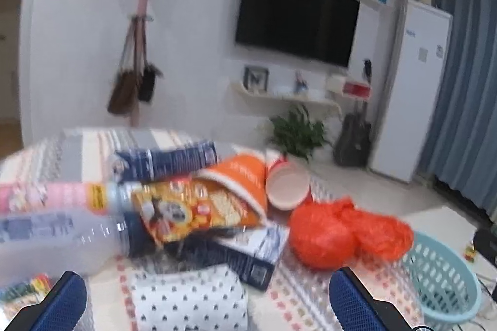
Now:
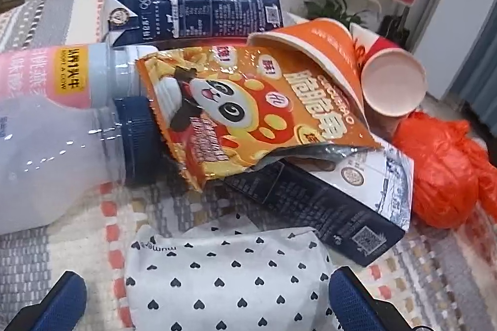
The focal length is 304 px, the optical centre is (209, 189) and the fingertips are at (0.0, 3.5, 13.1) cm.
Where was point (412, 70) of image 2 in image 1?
[300, 176]
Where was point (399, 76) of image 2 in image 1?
[292, 182]
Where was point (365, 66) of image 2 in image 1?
[267, 180]
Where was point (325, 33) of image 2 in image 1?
[239, 165]
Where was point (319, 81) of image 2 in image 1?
[228, 196]
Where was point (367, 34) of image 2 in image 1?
[272, 157]
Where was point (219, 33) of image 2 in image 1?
[176, 172]
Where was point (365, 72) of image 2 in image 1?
[268, 183]
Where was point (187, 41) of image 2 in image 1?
[158, 179]
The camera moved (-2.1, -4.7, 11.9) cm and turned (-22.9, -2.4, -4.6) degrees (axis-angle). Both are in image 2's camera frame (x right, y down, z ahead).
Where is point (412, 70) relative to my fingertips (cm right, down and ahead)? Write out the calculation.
In image 1: (300, 176)
Lens distortion: too large to triangulate
Depth ≈ 16.2 cm
Right of the camera ≈ 13.9 cm
Down from the camera ≈ -8.2 cm
From the fingertips = (right, down, depth) - fingertips = (13.9, -8.2, 16.2) - (0.0, 3.5, 13.1) = (13.9, -11.7, 3.1) cm
If I closed now, would that point be between the fingertips? no
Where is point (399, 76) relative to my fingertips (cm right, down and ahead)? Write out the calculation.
In image 1: (292, 182)
Lens distortion: too large to triangulate
Depth ≈ 16.6 cm
Right of the camera ≈ 12.9 cm
Down from the camera ≈ -7.7 cm
From the fingertips = (right, down, depth) - fingertips = (12.9, -7.7, 16.6) - (0.0, 3.5, 13.1) = (12.9, -11.2, 3.5) cm
If I closed now, would that point be between the fingertips? no
